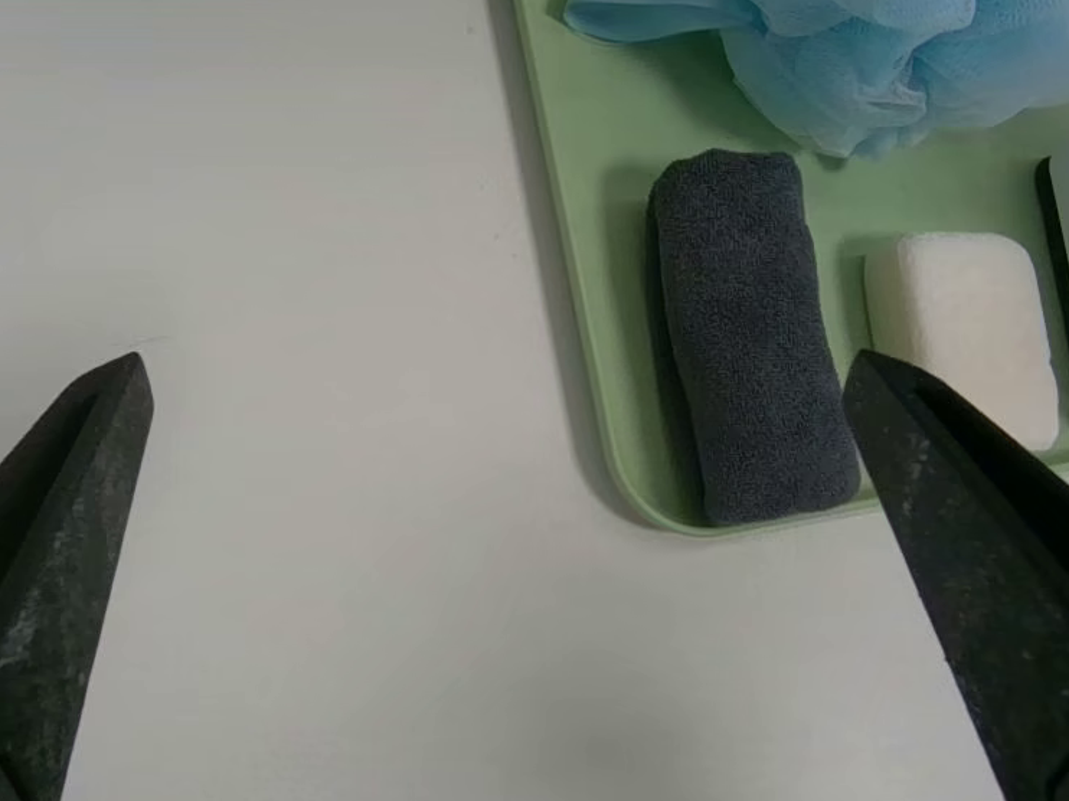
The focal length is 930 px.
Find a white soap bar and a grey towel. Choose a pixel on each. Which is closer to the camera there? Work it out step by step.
White soap bar: pixel (951, 283), depth ≈ 34.4 cm
Grey towel: pixel (778, 460), depth ≈ 29.9 cm
Compare the depths: 29.9 < 34.4
Closer: grey towel
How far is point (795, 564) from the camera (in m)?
0.342
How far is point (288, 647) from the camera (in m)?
0.297
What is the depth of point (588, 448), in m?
0.332
